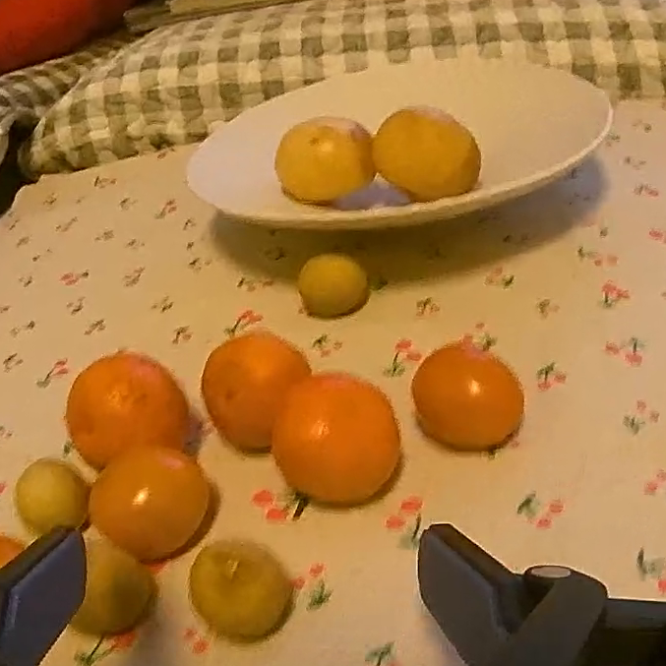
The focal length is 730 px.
Query: If the robot collected items in top-down order as shown in the photo, which of the small yellow fruit seen at (323, 159) or the mandarin seen at (333, 439) would be collected earlier?
Result: The small yellow fruit
Query: Suppose a depth-based mist overlay is applied to the picture. Which of the mandarin seen at (333, 439) or the small yellow fruit seen at (323, 159) would be hidden more by the mist?
Result: The small yellow fruit
